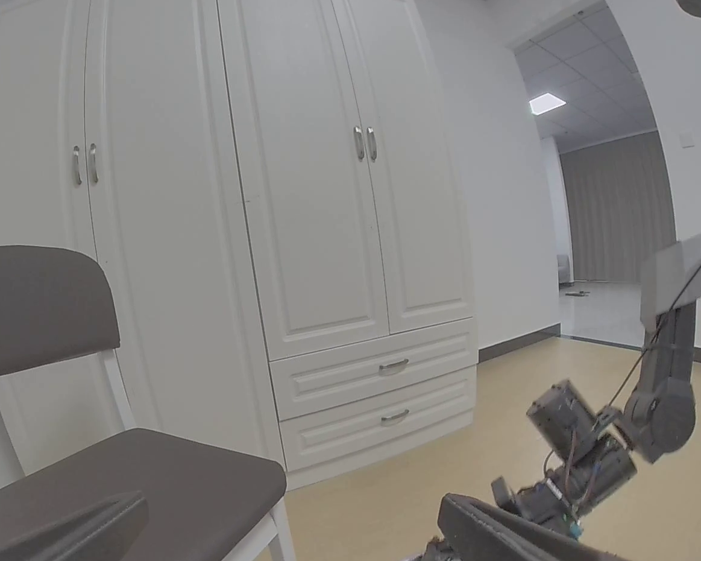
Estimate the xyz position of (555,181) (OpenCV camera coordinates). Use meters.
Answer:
(3.706, -1.875, 5.286)

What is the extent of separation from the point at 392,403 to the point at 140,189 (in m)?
0.987

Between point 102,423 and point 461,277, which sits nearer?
point 102,423

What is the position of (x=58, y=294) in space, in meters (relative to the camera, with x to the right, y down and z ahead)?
(-0.475, 0.000, 0.380)

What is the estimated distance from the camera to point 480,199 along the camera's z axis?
201.2cm

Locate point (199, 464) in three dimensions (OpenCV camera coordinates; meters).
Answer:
(-0.191, 0.235, 0.325)

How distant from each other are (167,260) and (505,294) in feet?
6.764

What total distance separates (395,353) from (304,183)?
589 millimetres

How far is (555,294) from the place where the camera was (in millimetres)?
2423

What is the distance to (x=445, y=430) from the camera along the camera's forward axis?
111.8 centimetres

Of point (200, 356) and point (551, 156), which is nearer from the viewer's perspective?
point (200, 356)

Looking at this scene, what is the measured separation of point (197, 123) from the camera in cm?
75.7

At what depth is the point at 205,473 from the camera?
1.004ft

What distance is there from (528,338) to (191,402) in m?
2.333

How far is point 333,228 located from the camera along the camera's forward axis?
92.2cm

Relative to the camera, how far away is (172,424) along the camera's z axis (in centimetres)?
68.6

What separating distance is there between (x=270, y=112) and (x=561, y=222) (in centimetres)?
607.2

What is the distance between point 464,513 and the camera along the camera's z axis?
2.97 inches

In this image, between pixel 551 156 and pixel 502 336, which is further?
pixel 551 156

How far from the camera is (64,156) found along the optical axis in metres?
0.591

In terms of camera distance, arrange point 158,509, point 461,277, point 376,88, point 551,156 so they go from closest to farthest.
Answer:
point 158,509, point 376,88, point 461,277, point 551,156

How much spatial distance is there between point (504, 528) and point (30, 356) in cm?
58.1

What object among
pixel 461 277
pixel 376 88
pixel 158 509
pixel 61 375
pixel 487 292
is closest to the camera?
pixel 158 509
